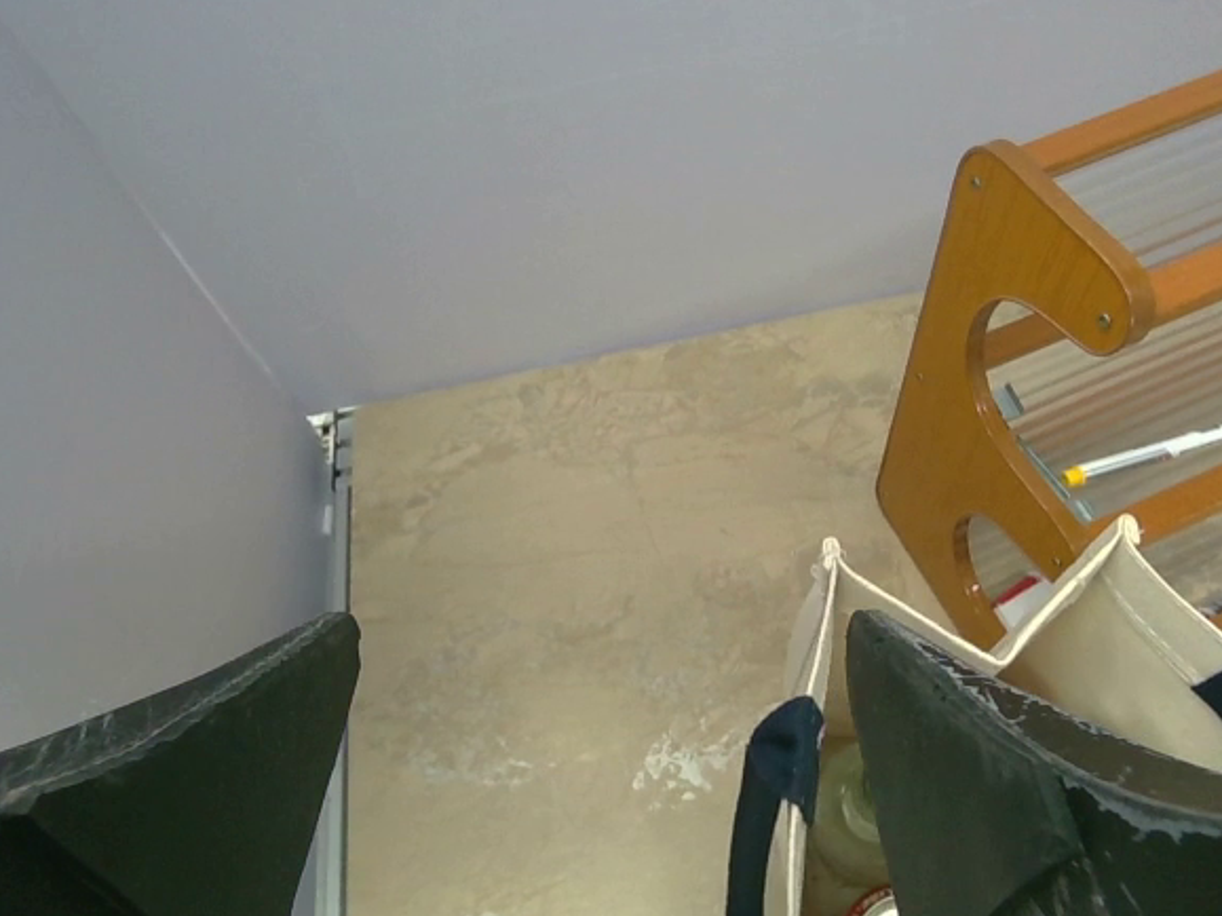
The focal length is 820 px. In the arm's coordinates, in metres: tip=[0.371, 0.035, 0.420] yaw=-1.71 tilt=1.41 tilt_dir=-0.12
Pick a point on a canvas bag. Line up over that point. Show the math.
Canvas bag: at (1115, 651)
Spot straight below the gripper: (708, 904)
Offset right in the image ~ 0.173 m
Offset up in the image ~ 0.063 m
Image right, in the arm's axes = (cos(yaw), sin(yaw)) = (cos(-1.71), sin(-1.71)) = (-0.139, -0.990)
Image up, in the arm's axes = (-sin(yaw), cos(yaw)) = (0.990, -0.139)
Move = offset right * image right + offset up * image up = 0.173 * (-0.139, -0.990) + 0.063 * (0.990, -0.139) = (0.038, -0.180) m
Goal = tip + move = (0.371, 0.035) + (0.038, -0.180) = (0.409, -0.145) m
Length of the move = sqrt(0.038**2 + (-0.180)**2) = 0.184 m
Lined up already (within 0.02 m)? 0.184 >= 0.02, so no
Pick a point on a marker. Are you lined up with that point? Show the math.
Marker: at (1176, 446)
Spot straight below the gripper: (708, 904)
Offset right in the image ~ 0.257 m
Offset up in the image ~ 0.186 m
Image right, in the arm's axes = (cos(yaw), sin(yaw)) = (cos(-1.71), sin(-1.71)) = (-0.139, -0.990)
Image up, in the arm's axes = (-sin(yaw), cos(yaw)) = (0.990, -0.139)
Move = offset right * image right + offset up * image up = 0.257 * (-0.139, -0.990) + 0.186 * (0.990, -0.139) = (0.148, -0.280) m
Goal = tip + move = (0.371, 0.035) + (0.148, -0.280) = (0.519, -0.245) m
Length of the move = sqrt(0.148**2 + (-0.280)**2) = 0.317 m
Lined up (within 0.02 m)? 0.317 >= 0.02, so no
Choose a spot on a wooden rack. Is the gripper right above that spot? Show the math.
Wooden rack: at (1026, 241)
Spot straight below the gripper: (708, 904)
Offset right in the image ~ 0.154 m
Offset up in the image ~ 0.207 m
Image right, in the arm's axes = (cos(yaw), sin(yaw)) = (cos(-1.71), sin(-1.71)) = (-0.139, -0.990)
Image up, in the arm's axes = (-sin(yaw), cos(yaw)) = (0.990, -0.139)
Move = offset right * image right + offset up * image up = 0.154 * (-0.139, -0.990) + 0.207 * (0.990, -0.139) = (0.184, -0.181) m
Goal = tip + move = (0.371, 0.035) + (0.184, -0.181) = (0.555, -0.146) m
Length of the move = sqrt(0.184**2 + (-0.181)**2) = 0.258 m
Lined up (within 0.02 m)? 0.258 >= 0.02, so no
